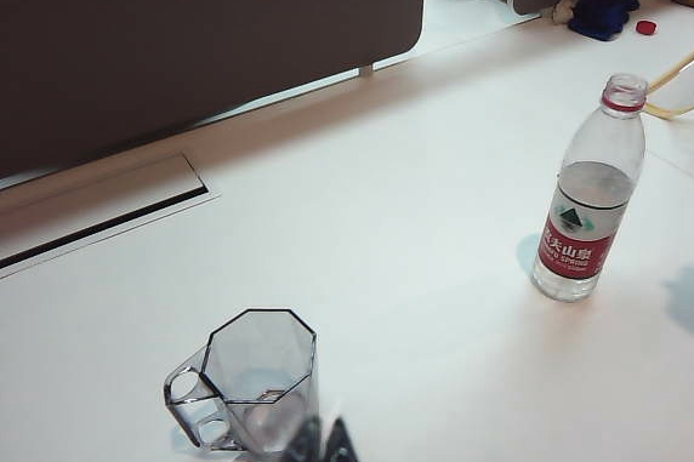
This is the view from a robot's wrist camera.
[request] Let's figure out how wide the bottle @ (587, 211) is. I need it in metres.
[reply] roughly 0.060 metres
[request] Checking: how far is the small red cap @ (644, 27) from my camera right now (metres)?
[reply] roughly 1.002 metres
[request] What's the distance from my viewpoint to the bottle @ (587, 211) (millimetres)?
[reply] roughly 464 millimetres
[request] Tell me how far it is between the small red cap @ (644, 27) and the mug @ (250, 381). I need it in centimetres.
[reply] roughly 93.4 centimetres
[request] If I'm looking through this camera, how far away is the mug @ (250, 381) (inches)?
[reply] roughly 18.1 inches
